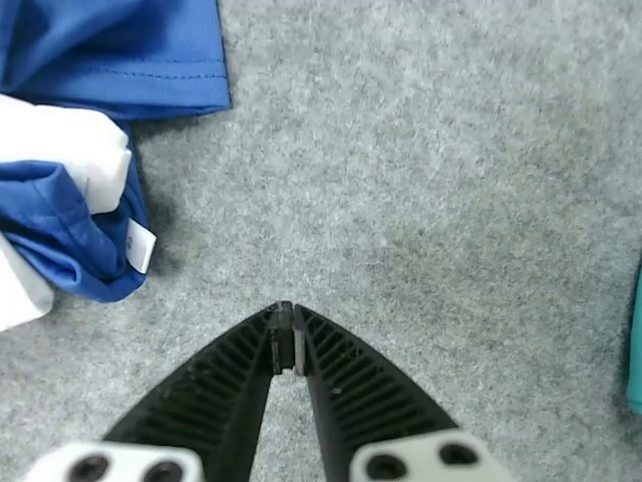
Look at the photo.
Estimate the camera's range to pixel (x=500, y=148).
175 millimetres
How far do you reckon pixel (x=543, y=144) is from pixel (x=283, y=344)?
128 millimetres
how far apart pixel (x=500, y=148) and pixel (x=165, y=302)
142 millimetres
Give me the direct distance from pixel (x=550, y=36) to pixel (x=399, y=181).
78 millimetres
